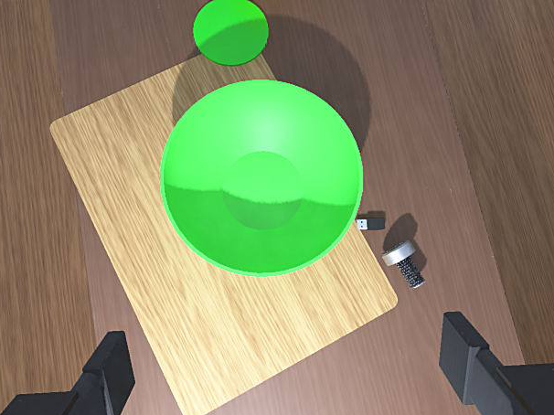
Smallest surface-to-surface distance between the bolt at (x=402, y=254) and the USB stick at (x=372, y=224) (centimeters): 2.4
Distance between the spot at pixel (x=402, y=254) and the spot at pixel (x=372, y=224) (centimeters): 5.4
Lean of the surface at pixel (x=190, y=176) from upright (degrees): 42
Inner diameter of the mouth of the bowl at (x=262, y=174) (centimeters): 20.9
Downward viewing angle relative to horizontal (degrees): 79
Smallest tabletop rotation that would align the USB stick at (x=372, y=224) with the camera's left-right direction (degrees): 2
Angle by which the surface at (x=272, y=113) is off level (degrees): 51
